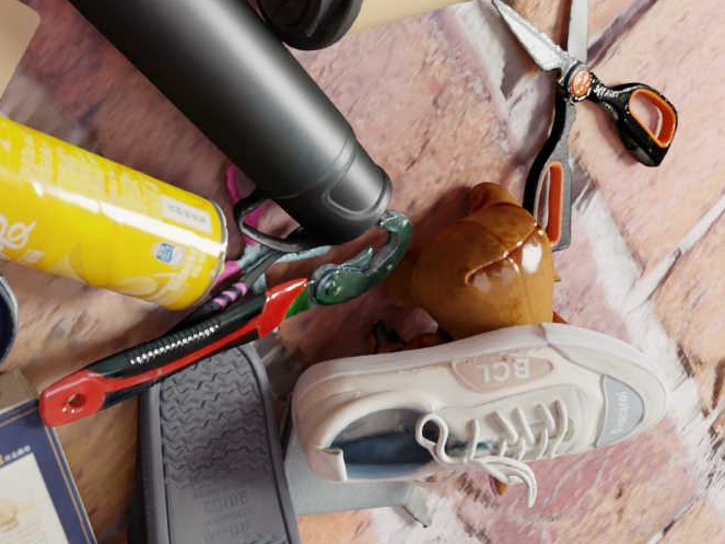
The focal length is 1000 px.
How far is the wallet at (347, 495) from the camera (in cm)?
72.0
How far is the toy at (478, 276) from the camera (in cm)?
71.2
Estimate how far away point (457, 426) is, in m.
0.580
